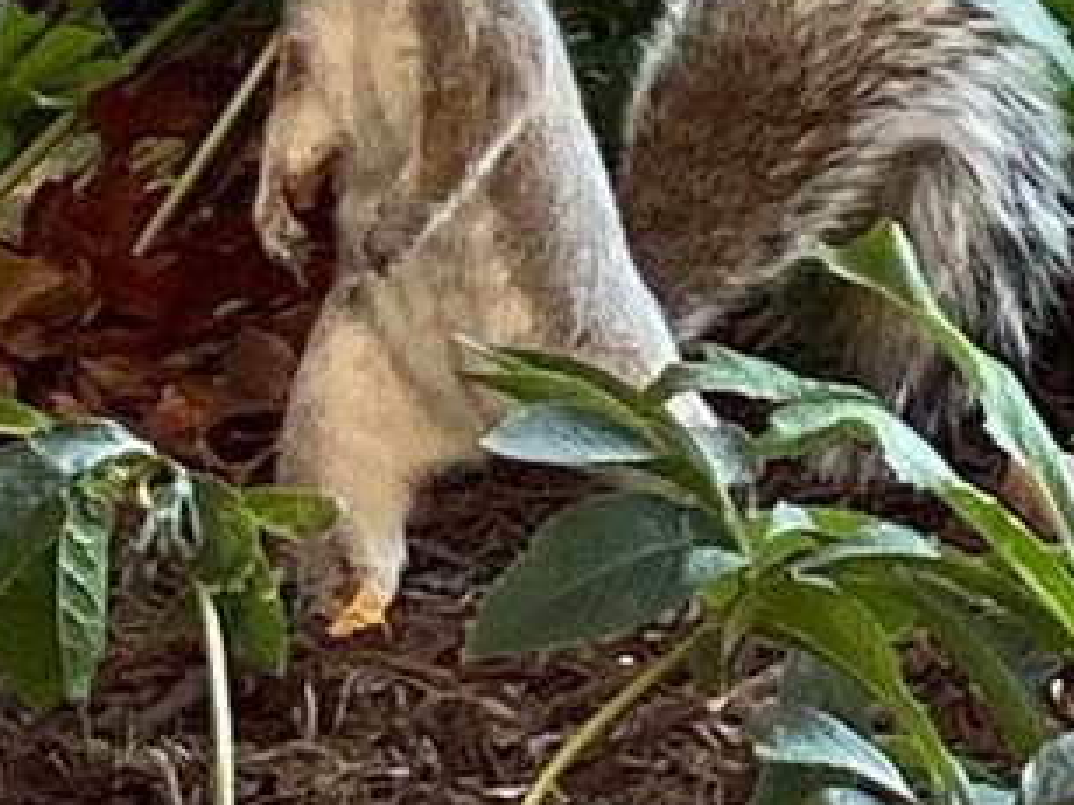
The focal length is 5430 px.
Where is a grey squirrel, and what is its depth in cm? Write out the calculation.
Position in the image: (519, 152)
Opposite edges: (281, 75), (1065, 236)
Apparent span = √((1065 − 281)² + (236 − 75)²) = 800 px
Real span ≈ 22.8 cm
Distance from the camera = focal length × real span / apparent span = 5430 × 22.8 / 800 = 154.8 cm
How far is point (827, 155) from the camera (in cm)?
160.4
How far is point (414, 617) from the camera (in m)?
1.54
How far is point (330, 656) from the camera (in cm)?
150.6
